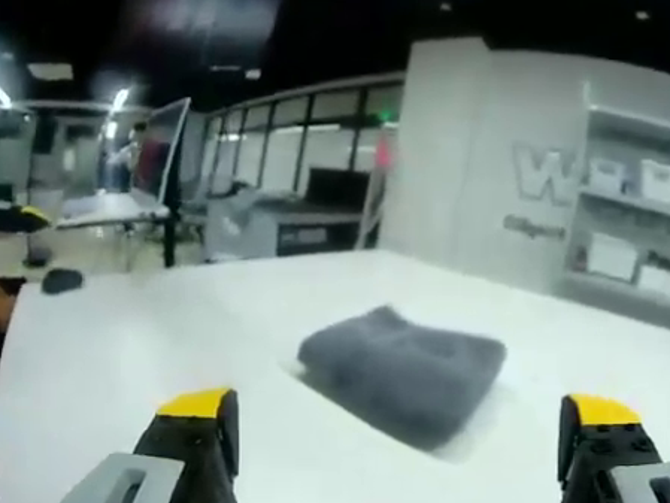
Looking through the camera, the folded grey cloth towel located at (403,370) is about 291mm away.
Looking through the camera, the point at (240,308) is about 515mm away.
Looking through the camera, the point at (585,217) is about 1869mm away.
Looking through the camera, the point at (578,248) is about 1830mm away.
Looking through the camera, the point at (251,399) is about 295mm away.
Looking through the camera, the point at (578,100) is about 1808mm away.
